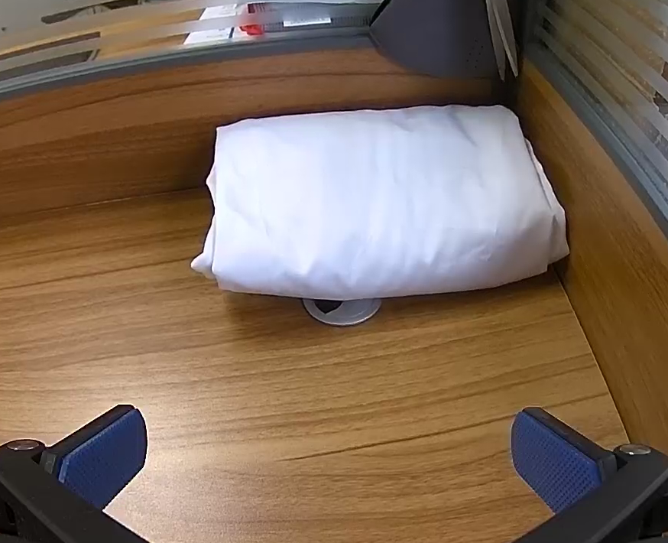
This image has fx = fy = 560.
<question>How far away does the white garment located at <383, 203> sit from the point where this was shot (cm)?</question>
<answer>38.6</answer>
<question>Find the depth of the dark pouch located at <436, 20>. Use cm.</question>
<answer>40.3</answer>
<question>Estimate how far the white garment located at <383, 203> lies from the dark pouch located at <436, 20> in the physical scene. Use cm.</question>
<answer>15.2</answer>
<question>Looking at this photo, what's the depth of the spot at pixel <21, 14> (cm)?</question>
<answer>37.8</answer>
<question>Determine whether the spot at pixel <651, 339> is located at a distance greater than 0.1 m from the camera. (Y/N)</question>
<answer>Y</answer>
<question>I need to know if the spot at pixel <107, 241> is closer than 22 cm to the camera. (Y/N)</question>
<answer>N</answer>
